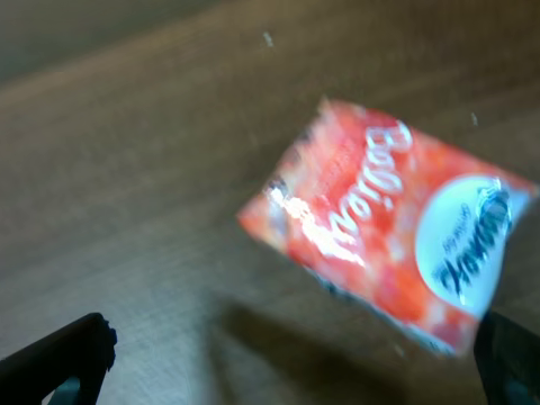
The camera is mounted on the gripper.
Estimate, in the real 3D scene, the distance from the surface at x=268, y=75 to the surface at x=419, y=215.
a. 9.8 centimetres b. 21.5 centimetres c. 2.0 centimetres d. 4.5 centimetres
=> a.
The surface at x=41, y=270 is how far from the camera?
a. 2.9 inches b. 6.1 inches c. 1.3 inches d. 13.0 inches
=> b.
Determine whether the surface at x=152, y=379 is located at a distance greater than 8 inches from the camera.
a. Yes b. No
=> b.
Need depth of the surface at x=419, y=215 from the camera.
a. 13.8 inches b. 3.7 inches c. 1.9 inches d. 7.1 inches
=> b.
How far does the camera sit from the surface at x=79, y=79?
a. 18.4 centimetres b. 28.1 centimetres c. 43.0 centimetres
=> a.
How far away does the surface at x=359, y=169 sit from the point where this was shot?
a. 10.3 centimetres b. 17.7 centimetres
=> a.
